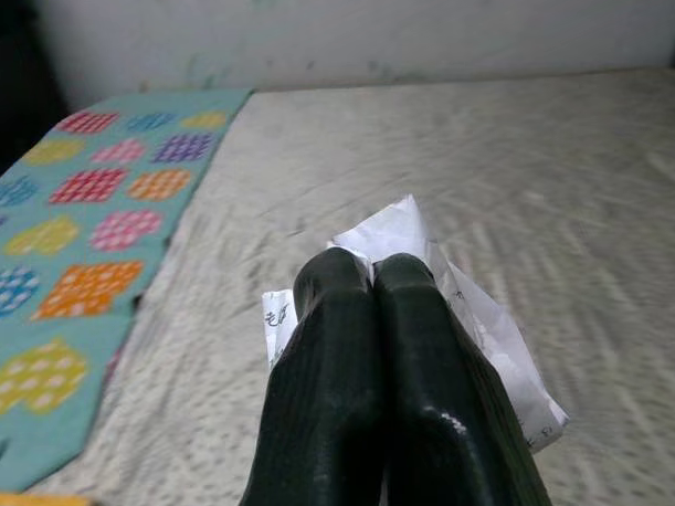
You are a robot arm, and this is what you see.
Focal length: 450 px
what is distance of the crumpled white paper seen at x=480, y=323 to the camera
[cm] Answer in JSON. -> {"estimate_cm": 12.2}
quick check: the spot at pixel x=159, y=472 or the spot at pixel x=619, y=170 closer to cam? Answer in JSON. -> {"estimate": "spot at pixel x=159, y=472"}
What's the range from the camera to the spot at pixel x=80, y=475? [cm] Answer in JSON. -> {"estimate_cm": 45.0}
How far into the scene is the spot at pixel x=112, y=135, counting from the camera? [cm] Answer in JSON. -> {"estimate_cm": 111.9}
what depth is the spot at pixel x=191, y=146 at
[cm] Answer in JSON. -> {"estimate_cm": 104.9}
